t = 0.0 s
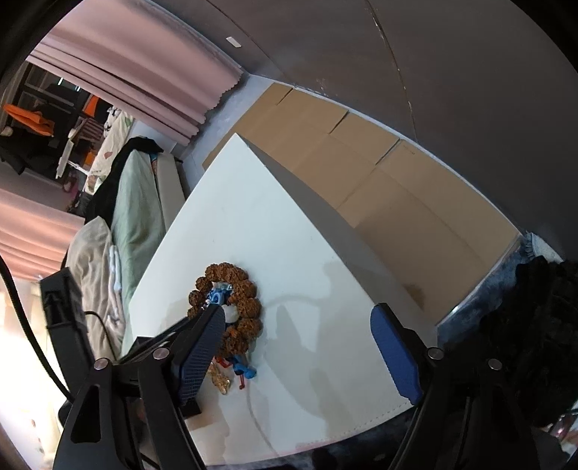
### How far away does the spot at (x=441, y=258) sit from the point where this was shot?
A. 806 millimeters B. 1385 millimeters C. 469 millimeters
C. 469 millimeters

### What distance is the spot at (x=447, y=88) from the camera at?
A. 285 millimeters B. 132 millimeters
A. 285 millimeters

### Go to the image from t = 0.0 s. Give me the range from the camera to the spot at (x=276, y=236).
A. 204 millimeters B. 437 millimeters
A. 204 millimeters

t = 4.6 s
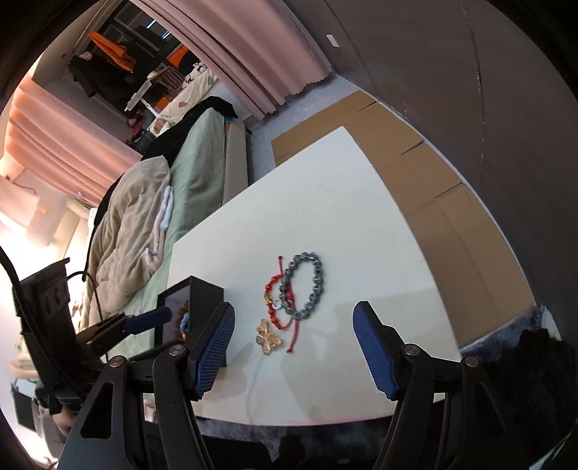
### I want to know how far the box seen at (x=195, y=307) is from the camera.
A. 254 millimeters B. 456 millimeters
A. 254 millimeters

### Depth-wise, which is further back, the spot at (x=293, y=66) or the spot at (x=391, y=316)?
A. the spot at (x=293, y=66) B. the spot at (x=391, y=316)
A. the spot at (x=293, y=66)

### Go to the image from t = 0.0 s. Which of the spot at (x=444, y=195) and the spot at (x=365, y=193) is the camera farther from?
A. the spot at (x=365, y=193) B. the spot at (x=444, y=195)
A. the spot at (x=365, y=193)

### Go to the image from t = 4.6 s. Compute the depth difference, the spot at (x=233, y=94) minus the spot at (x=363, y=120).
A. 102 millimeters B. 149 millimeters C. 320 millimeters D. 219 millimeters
C. 320 millimeters

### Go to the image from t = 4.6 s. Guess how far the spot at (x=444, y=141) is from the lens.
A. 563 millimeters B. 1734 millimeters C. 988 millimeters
A. 563 millimeters

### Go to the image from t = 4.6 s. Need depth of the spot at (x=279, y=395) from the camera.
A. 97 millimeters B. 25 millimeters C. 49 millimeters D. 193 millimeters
D. 193 millimeters

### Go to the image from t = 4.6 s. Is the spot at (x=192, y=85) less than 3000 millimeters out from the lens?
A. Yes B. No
A. Yes

